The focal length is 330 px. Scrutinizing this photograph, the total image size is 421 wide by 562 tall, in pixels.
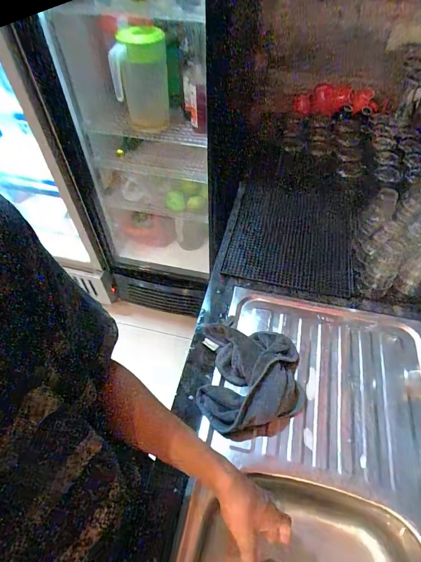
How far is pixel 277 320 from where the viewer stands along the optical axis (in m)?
0.693

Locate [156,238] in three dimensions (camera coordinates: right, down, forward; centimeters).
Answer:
(-23.5, -18.5, 141.7)

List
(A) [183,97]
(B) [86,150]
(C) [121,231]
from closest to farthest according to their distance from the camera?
(A) [183,97], (B) [86,150], (C) [121,231]

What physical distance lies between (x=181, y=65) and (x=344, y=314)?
78.8 centimetres

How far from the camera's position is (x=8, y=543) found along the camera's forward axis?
15.22 inches

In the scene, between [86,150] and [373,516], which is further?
[86,150]

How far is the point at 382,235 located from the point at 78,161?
0.967 metres

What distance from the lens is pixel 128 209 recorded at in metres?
1.343

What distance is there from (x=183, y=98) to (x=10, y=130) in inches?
21.98

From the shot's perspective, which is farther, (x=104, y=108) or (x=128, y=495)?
(x=104, y=108)

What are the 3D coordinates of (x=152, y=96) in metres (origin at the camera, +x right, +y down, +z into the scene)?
(-0.168, -0.533, 0.953)

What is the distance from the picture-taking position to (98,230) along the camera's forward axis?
52.07 inches

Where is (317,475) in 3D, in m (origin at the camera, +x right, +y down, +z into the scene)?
(0.168, 0.305, 0.518)

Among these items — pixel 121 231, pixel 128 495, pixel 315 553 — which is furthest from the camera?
pixel 121 231

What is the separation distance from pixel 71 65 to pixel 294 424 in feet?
3.466

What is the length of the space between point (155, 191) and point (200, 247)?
0.291 metres

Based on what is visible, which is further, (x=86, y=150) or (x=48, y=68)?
(x=86, y=150)

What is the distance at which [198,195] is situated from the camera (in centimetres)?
118.7

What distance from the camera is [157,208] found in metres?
1.306

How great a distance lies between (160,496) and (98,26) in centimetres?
99.8

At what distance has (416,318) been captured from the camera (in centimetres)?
71.4

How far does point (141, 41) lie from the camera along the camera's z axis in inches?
33.66

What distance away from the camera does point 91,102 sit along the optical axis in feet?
3.264
